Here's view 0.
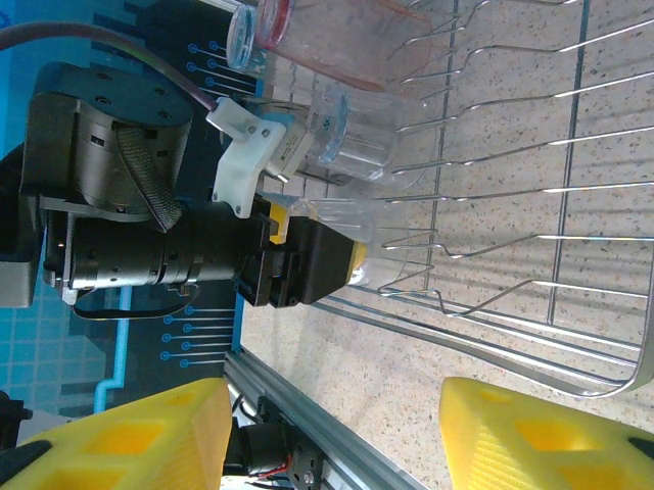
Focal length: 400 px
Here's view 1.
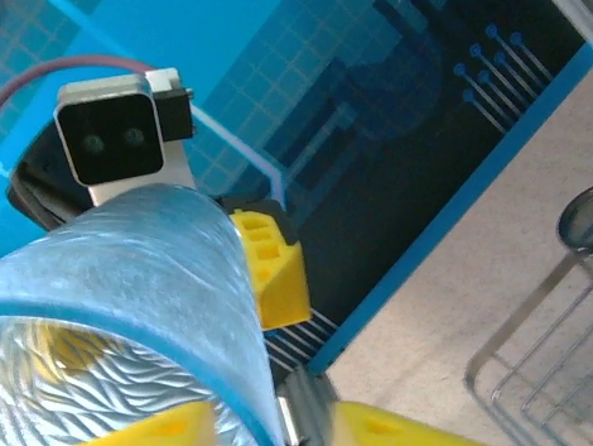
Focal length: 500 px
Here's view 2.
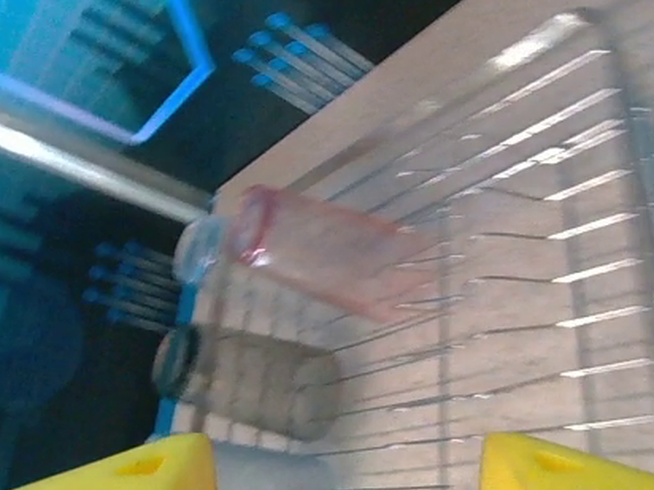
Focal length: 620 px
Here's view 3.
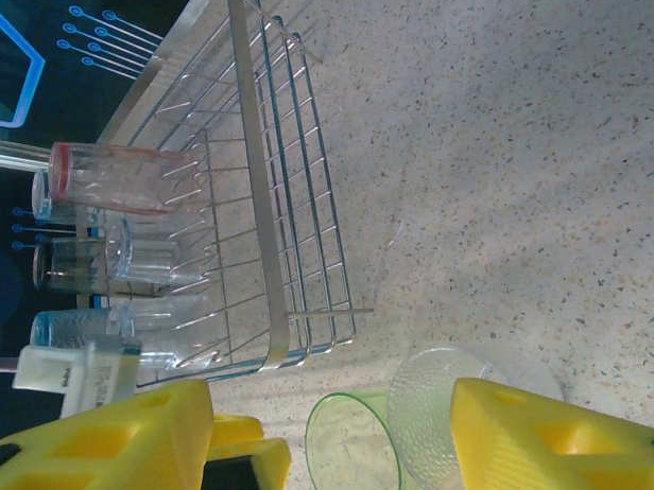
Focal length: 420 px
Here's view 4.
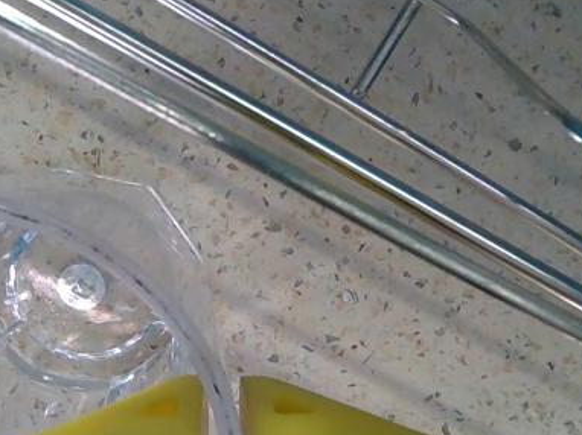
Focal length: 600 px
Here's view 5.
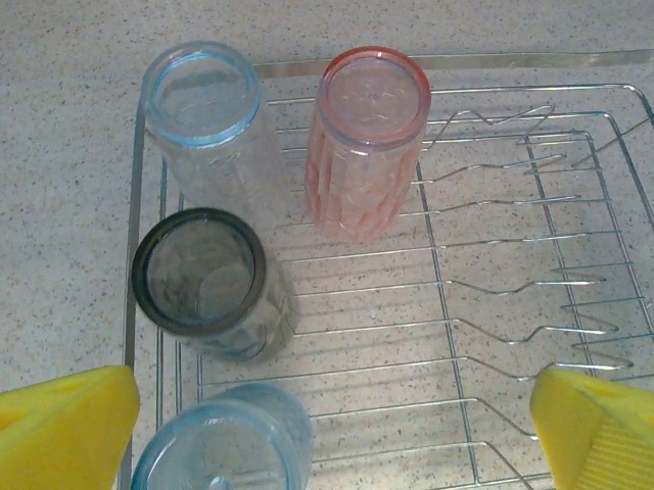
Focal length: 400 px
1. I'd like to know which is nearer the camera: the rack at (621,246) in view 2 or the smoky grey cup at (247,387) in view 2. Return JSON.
{"result": "rack"}
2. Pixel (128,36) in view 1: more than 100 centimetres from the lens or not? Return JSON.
{"result": false}
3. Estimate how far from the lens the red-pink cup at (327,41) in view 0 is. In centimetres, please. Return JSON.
{"result_cm": 32.8}
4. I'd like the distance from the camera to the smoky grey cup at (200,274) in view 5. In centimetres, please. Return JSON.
{"result_cm": 18.0}
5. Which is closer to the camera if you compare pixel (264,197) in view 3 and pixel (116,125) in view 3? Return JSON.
{"result": "pixel (264,197) in view 3"}
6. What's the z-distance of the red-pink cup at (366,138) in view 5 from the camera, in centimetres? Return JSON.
{"result_cm": 20.7}
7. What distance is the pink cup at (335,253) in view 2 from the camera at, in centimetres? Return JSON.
{"result_cm": 46.7}
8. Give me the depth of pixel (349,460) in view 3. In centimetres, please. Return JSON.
{"result_cm": 23.5}
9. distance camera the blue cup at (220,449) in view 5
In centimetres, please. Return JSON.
{"result_cm": 15.5}
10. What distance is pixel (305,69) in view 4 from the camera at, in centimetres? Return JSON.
{"result_cm": 16.1}
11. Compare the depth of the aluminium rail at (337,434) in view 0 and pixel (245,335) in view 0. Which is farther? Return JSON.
{"result": "pixel (245,335) in view 0"}
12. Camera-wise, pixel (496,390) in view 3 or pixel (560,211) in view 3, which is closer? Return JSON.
{"result": "pixel (496,390) in view 3"}
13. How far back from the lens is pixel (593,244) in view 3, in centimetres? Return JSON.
{"result_cm": 22.1}
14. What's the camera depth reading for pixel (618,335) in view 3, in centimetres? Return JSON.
{"result_cm": 21.0}
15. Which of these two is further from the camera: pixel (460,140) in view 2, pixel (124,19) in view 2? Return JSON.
{"result": "pixel (124,19) in view 2"}
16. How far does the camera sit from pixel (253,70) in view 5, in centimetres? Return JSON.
{"result_cm": 20.9}
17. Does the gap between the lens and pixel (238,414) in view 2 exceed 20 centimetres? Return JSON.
{"result": true}
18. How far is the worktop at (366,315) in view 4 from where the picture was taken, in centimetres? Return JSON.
{"result_cm": 17.8}
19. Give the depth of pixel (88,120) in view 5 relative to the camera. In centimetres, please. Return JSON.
{"result_cm": 38.0}
